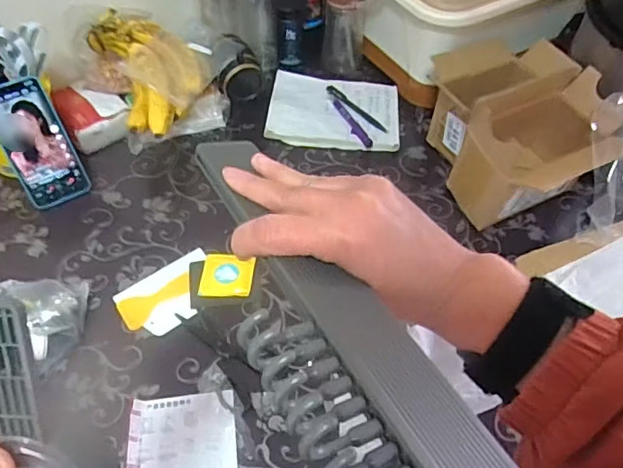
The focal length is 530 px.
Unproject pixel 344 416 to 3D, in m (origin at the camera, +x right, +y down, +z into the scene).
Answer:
(0.013, 0.073, 0.209)

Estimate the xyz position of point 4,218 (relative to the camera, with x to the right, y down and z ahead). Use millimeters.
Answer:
(-434, -22, 743)

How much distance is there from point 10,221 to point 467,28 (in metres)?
0.717

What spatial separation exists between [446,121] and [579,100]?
0.171m

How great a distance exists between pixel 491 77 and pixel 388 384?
678 millimetres

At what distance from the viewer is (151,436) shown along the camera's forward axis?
562 mm

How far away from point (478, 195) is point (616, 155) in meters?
0.164

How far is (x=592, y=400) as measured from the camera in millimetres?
227

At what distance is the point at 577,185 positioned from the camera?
2.495 feet

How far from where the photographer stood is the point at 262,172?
0.314 metres

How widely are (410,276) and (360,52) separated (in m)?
0.730

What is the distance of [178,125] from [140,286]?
27.1 cm

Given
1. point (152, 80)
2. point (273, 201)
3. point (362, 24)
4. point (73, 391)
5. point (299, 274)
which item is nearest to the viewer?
point (299, 274)

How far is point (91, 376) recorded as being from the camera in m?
0.604

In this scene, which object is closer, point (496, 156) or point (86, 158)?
point (496, 156)

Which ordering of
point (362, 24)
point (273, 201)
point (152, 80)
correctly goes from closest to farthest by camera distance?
point (273, 201) → point (152, 80) → point (362, 24)

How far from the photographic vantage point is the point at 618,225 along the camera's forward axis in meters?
0.678

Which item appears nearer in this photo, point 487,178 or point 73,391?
point 73,391

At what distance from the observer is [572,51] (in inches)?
30.83

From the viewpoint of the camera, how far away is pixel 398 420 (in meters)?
0.207

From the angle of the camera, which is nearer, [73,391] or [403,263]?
[403,263]

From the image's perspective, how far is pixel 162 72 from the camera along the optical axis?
2.537ft

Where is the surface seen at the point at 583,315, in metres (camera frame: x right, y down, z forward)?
(0.129, 0.039, 0.248)
